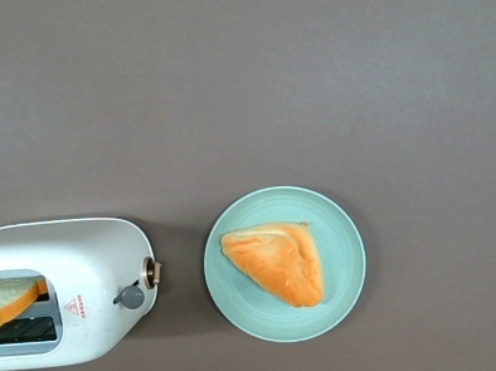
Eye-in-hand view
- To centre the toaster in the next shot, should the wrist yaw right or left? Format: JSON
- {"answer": "left"}
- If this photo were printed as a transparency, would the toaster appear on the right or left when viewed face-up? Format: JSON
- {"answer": "left"}
